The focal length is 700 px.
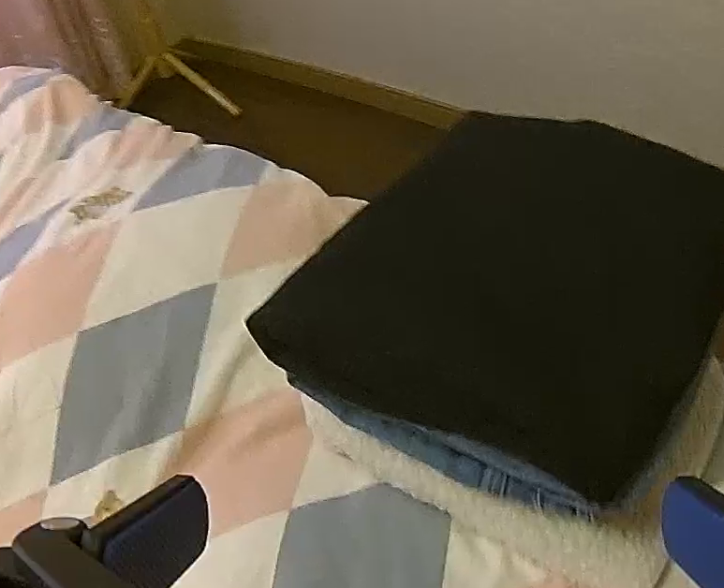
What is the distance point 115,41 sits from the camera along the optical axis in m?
1.87

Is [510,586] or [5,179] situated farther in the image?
[5,179]

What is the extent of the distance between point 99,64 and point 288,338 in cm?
175.8

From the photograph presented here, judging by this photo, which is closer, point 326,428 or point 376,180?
point 326,428

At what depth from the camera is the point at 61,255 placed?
67.6 cm

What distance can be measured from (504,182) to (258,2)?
1635mm

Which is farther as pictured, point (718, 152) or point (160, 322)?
point (718, 152)

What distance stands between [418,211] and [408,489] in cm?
19.7

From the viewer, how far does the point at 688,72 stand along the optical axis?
1.24 metres

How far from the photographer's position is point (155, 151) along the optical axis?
2.707ft

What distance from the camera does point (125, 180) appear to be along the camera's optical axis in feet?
2.54

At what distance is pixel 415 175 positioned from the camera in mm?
494

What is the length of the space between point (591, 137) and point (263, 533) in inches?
14.86

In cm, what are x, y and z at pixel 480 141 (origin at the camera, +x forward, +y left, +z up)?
(50.4, -8.5, 11.2)

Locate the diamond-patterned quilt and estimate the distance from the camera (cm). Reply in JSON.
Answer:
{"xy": [11, 315], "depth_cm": 64.1}

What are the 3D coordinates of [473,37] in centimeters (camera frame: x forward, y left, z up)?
(152.6, -24.4, 58.7)

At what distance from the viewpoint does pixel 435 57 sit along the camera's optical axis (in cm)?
163.4

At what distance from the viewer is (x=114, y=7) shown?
6.110 ft
